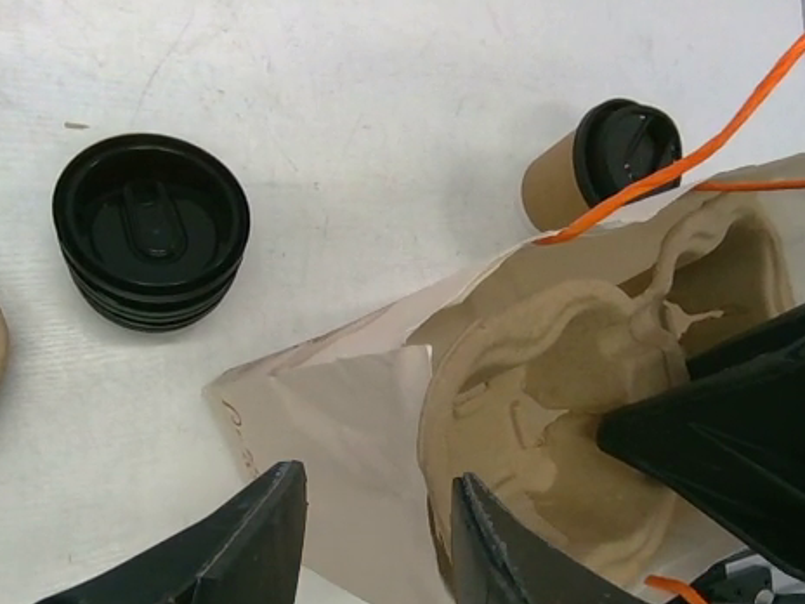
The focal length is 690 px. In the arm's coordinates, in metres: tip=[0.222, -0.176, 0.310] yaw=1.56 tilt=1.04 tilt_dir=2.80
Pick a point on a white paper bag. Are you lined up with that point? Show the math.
White paper bag: at (353, 412)
Spot straight below the gripper: (161, 460)
Gap right in the image: about 0.021 m
Gap up in the image: about 0.019 m
Image right, in the arm's axes = (cos(yaw), sin(yaw)) = (cos(1.56), sin(1.56)) = (0.011, 1.000)
Image up, in the arm's axes = (-sin(yaw), cos(yaw)) = (-1.000, 0.011)
Move = gap right * image right + gap up * image up = 0.021 * (0.011, 1.000) + 0.019 * (-1.000, 0.011) = (-0.019, 0.021) m
New position = tip + move = (0.222, -0.176) + (-0.019, 0.021) = (0.203, -0.155) m
Length of the move = sqrt((-0.019)^2 + 0.021^2) = 0.028 m
Lined up (within 0.02 m)? 0.028 >= 0.02, so no
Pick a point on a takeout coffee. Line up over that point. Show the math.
Takeout coffee: at (602, 158)
Spot straight below the gripper: (161, 460)
Gap right in the image: about 0.248 m
Gap up in the image: about 0.195 m
Image right, in the arm's axes = (cos(yaw), sin(yaw)) = (cos(1.56), sin(1.56)) = (0.011, 1.000)
Image up, in the arm's axes = (-sin(yaw), cos(yaw)) = (-1.000, 0.011)
Move = gap right * image right + gap up * image up = 0.248 * (0.011, 1.000) + 0.195 * (-1.000, 0.011) = (-0.192, 0.250) m
New position = tip + move = (0.222, -0.176) + (-0.192, 0.250) = (0.030, 0.074) m
Length of the move = sqrt((-0.192)^2 + 0.250^2) = 0.315 m
Lined up before moving (within 0.02 m)? 0.315 >= 0.02, so no
